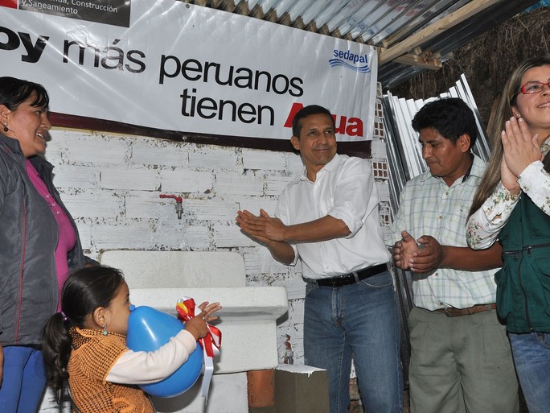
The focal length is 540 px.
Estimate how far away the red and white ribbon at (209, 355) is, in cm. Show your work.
Endpoints: (177, 302), (206, 403)
Physical size ≈ 37.0 cm
Apparent size = √((206 - 177)² + (403 - 302)²) = 105 px
Depth = focal length × physical size / apparent size = 540 × 37.0 / 105 = 190.3 cm
